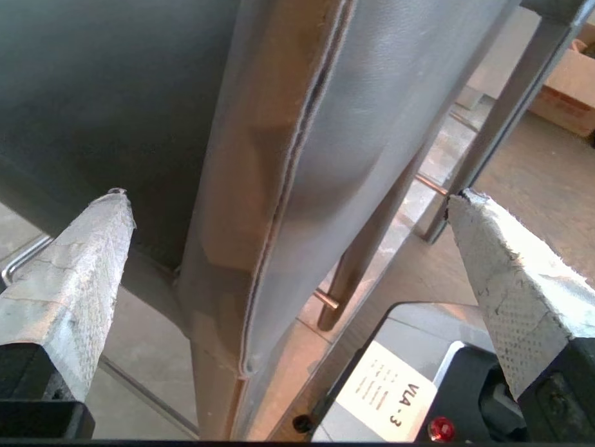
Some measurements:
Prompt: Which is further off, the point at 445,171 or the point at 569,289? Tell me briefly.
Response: Probably the point at 445,171.

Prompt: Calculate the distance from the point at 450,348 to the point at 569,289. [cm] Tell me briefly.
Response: Best guess: 50.1cm.

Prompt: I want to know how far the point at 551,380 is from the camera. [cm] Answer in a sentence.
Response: That's 8.7cm.

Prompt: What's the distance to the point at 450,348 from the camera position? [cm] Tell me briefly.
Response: 55.4cm.

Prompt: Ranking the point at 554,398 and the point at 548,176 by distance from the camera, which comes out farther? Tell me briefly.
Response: The point at 548,176, by depth.

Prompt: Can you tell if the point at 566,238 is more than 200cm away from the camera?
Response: Nope

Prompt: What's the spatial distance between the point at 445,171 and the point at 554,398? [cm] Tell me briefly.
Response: Just about 126.8cm.

